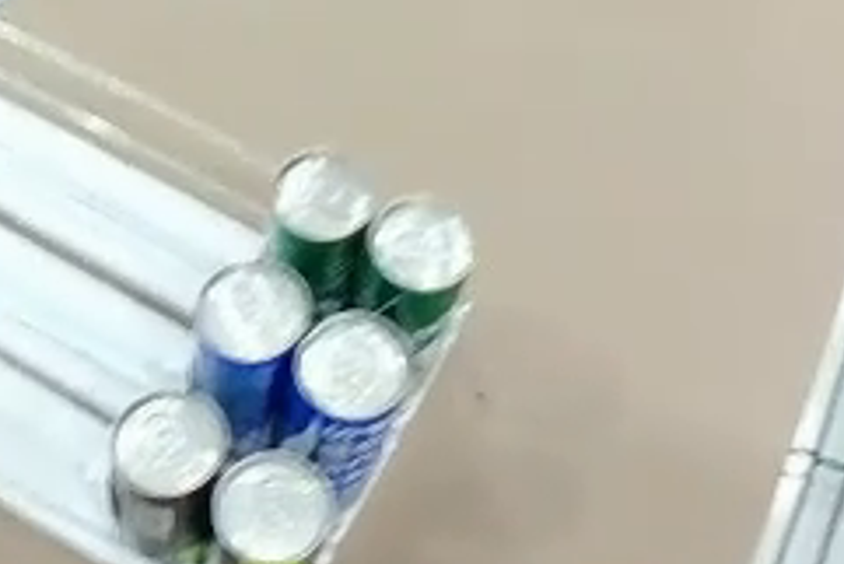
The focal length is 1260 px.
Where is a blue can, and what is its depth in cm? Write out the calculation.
Location: (253, 313)
Edge pixels: (197, 357), (292, 357)
Apparent size = 292 - 197 = 95 px
Actual size ≈ 4.3 cm
Depth = focal length × actual size / apparent size = 1260 × 4.3 / 95 = 57.0 cm
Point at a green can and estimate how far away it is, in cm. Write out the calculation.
Location: (418, 243)
Edge pixels: (369, 245), (463, 292)
Apparent size = √((463 - 369)² + (292 - 245)²) = 105 px
Actual size ≈ 5.0 cm
Depth = focal length × actual size / apparent size = 1260 × 5.0 / 105 = 60.0 cm
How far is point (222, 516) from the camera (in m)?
0.543
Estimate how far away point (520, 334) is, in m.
0.735
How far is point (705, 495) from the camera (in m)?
0.688
